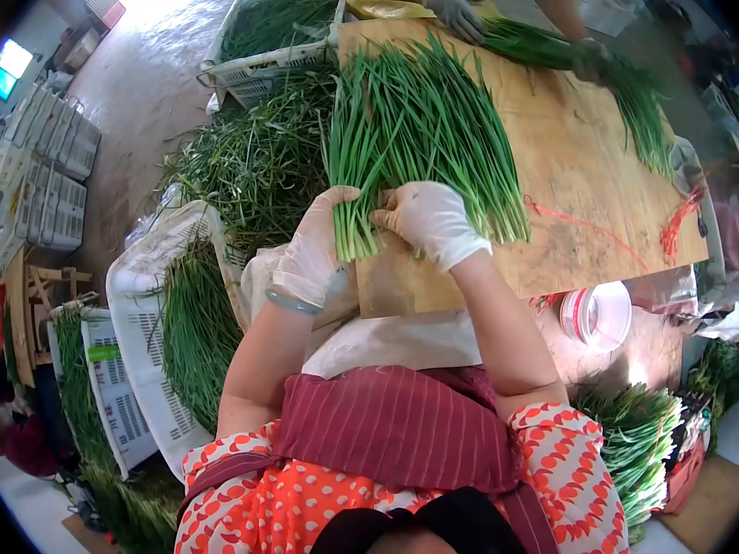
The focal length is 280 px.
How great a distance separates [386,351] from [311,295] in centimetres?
12.1

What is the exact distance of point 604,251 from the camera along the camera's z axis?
0.345 meters

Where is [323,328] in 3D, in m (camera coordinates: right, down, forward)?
(-0.069, 0.078, 0.417)

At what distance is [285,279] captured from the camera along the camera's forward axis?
0.294 meters

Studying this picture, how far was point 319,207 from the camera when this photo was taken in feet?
0.998

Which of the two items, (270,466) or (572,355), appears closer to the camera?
(270,466)

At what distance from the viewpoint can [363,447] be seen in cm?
18.7

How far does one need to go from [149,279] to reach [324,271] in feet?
2.513

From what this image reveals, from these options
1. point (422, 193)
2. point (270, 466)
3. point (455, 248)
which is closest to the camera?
point (270, 466)

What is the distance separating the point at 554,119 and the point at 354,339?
511mm

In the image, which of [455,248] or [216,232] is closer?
[455,248]

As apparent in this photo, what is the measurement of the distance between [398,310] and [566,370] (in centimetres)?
78.9

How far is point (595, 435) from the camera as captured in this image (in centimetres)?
16.4

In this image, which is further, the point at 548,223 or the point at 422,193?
the point at 548,223

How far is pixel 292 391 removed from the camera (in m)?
0.248

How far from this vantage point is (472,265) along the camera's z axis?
0.249m

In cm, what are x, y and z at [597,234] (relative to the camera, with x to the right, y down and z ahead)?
(37.1, -6.9, 35.0)

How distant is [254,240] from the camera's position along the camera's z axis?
0.618 m

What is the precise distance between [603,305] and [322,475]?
3.368 ft

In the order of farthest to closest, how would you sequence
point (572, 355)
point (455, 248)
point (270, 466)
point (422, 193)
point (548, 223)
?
point (572, 355)
point (548, 223)
point (422, 193)
point (455, 248)
point (270, 466)

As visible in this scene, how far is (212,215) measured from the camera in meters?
0.538

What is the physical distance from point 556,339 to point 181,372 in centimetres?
116.8

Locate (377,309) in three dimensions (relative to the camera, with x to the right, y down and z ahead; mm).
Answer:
(10, 42, 366)
